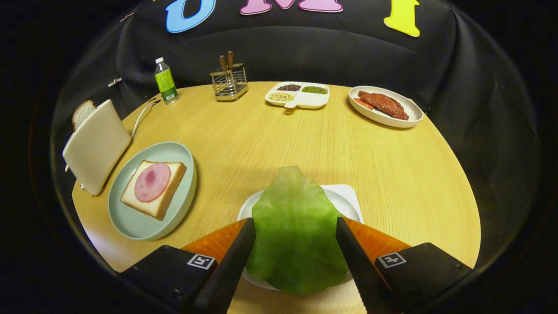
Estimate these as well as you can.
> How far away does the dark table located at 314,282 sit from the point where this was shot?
Not visible.
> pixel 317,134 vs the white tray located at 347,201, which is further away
Pixel 317,134.
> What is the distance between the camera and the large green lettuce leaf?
131 mm.
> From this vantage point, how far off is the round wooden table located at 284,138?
316 mm.
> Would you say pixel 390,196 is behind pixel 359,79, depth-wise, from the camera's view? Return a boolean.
False
